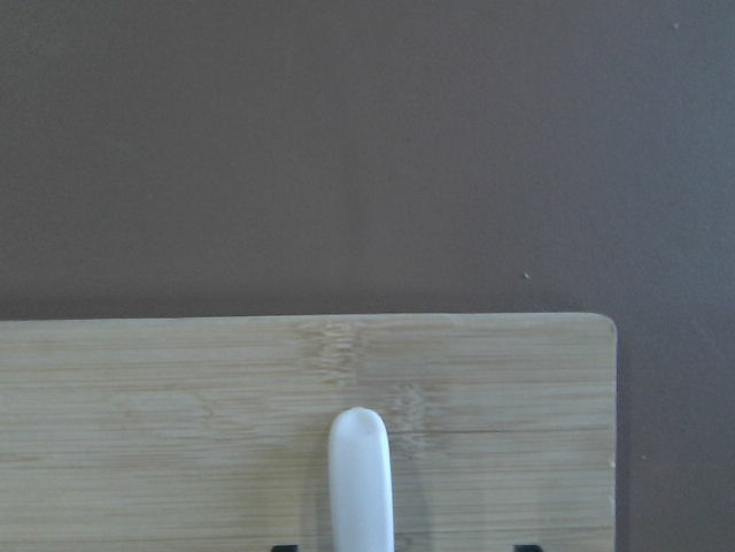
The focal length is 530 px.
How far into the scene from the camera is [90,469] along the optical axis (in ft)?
0.517

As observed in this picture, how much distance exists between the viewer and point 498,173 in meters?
0.176

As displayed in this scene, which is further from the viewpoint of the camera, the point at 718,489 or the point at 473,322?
the point at 718,489

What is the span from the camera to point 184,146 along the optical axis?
6.78 inches

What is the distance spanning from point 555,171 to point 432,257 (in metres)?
0.050

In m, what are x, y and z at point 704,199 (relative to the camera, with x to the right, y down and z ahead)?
(0.113, -0.027, 0.180)

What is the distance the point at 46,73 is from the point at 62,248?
5.6cm

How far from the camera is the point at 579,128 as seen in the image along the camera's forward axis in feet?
0.581

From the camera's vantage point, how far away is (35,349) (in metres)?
0.156

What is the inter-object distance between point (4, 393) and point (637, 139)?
21.4 cm

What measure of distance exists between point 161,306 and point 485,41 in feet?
0.447

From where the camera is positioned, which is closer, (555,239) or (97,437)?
(97,437)

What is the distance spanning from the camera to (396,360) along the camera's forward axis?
0.160 metres

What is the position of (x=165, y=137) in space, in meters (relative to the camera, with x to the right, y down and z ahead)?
(-0.065, -0.046, 0.172)

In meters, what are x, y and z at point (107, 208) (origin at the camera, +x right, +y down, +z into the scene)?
(-0.084, -0.023, 0.172)

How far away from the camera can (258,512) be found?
0.525 ft

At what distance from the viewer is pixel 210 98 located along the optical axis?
0.172 meters

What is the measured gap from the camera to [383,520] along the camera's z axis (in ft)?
0.485

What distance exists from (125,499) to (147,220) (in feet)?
0.281

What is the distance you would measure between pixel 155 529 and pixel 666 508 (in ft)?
0.549
